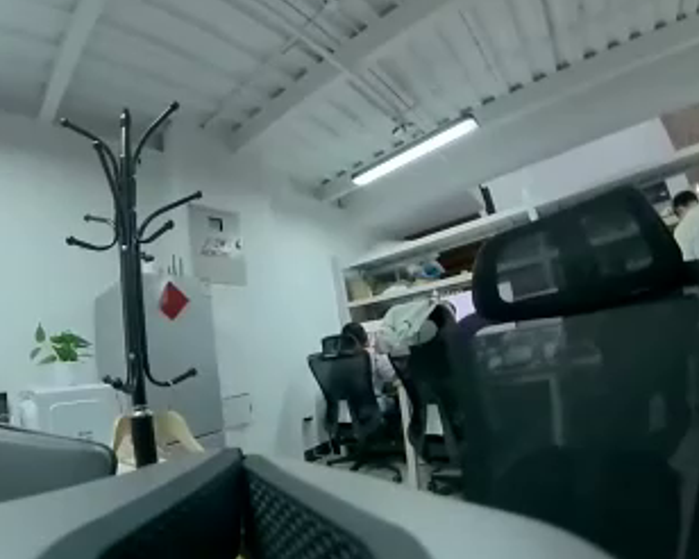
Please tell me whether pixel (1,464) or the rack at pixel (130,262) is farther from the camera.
The rack at pixel (130,262).
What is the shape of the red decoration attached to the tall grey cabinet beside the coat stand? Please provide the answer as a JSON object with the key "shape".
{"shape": "diamond"}
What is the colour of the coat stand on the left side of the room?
Black
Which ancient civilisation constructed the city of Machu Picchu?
The Inca civilisation
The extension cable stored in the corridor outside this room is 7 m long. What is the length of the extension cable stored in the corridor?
7 m
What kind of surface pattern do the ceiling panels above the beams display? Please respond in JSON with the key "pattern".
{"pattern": "ridged"}
